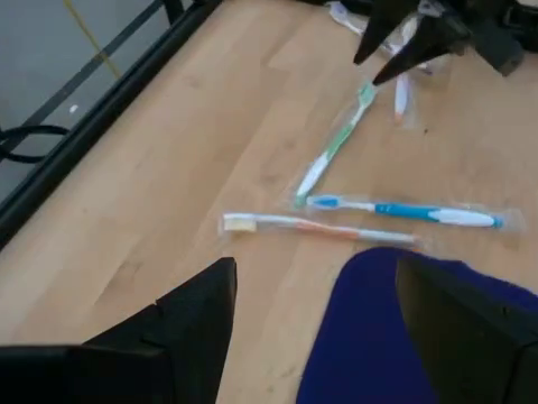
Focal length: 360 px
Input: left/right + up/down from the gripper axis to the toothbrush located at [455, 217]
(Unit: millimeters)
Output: right by 152 mm / down by 70 mm
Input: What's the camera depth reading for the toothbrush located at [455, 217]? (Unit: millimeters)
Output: 337 mm
